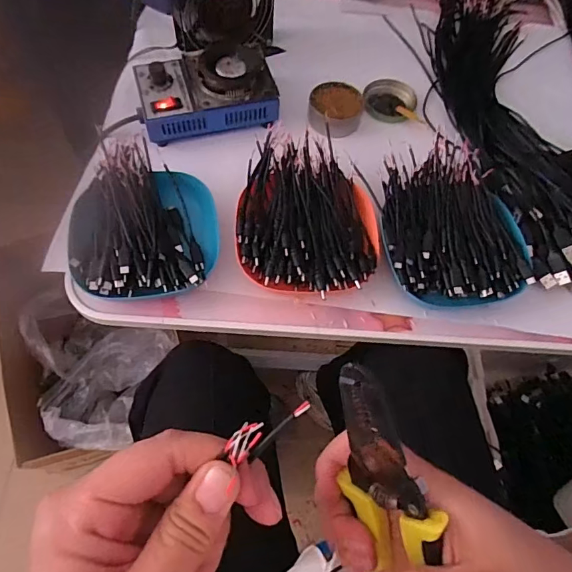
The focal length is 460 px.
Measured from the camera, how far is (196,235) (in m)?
0.468

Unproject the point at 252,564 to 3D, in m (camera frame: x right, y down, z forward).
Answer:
(-0.029, 0.238, 0.396)

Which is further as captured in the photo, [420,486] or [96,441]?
[96,441]

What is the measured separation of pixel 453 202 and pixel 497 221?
0.155ft

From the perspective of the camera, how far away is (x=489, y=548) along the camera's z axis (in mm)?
194

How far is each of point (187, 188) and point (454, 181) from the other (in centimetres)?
27.4

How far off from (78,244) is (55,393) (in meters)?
0.363

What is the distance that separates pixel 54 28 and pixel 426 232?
118.2cm

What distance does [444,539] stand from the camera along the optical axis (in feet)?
0.682

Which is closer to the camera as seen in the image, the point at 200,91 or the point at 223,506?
the point at 223,506

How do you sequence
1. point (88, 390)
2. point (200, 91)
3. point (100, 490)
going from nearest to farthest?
point (100, 490), point (200, 91), point (88, 390)

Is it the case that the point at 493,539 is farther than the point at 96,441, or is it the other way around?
the point at 96,441

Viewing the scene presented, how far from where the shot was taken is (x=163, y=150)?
48.0 cm

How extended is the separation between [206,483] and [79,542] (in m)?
0.046

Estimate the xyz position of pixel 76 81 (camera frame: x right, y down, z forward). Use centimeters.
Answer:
(-57.0, -55.8, 126.2)

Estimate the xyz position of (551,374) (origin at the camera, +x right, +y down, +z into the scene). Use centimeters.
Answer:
(49.8, 16.6, 86.7)

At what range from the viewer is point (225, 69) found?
0.517m

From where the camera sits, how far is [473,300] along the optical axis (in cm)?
44.8

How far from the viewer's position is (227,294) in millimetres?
457

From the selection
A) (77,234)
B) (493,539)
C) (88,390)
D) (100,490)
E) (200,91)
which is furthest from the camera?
(88,390)

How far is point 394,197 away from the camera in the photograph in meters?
0.472

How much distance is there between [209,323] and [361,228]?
0.581 ft

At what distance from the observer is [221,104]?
1.699 feet
